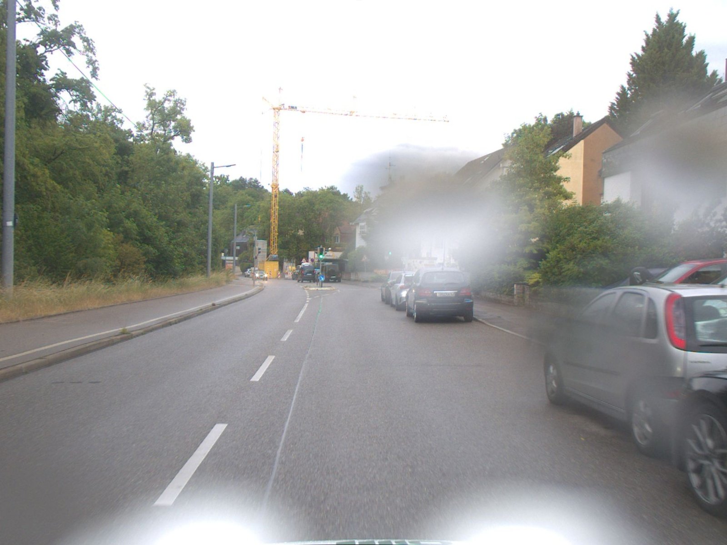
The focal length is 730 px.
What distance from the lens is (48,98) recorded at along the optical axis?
3196 cm

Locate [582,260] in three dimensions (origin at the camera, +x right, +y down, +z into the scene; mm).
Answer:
(6481, -350, 21817)

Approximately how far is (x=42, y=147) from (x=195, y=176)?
32261mm

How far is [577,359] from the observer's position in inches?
314

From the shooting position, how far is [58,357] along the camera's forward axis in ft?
40.3

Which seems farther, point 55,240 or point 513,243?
point 513,243

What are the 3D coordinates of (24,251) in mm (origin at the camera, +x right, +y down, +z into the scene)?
(-10926, -629, 23553)

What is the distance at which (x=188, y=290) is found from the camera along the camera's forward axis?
131ft

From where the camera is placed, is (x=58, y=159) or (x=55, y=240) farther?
(x=58, y=159)

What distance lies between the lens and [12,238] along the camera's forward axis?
774 inches

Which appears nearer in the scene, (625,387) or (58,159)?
(625,387)

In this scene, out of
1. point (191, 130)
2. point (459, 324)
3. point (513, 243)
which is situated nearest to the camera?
point (459, 324)

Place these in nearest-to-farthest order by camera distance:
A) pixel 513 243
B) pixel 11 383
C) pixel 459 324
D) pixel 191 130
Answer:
pixel 11 383 → pixel 459 324 → pixel 513 243 → pixel 191 130

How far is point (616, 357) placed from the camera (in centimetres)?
707

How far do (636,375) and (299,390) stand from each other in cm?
462

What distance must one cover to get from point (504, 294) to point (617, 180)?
23.1 ft

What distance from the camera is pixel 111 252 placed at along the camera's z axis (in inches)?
1189

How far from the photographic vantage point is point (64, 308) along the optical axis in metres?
21.4

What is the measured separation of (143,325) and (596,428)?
47.4 feet

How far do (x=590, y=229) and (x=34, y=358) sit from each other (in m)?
17.6

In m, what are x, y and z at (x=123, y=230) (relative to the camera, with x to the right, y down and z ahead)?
(-11.74, -1.95, 35.82)

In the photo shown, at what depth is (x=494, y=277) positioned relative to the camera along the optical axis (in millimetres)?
33603

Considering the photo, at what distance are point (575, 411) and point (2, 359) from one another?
8601mm
